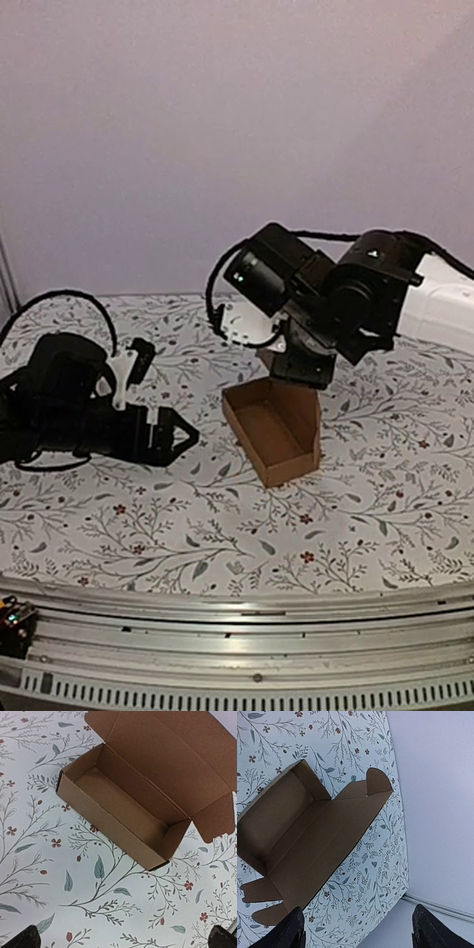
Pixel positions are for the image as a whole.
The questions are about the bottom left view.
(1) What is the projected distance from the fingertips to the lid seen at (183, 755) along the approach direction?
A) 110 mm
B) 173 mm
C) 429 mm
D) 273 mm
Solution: B)
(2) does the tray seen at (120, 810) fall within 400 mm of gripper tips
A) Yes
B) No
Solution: A)
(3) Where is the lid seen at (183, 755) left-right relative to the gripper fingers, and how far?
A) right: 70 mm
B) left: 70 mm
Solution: A)
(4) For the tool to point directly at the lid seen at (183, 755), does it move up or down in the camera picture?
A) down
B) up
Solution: B)
